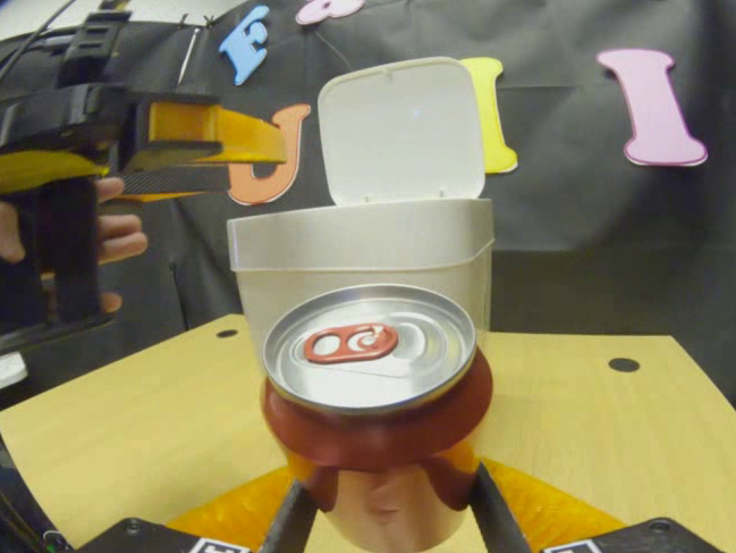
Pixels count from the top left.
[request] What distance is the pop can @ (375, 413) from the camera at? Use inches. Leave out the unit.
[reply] 2.8
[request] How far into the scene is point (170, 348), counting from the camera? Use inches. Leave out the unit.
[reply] 29.3
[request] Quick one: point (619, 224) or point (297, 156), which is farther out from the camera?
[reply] point (297, 156)
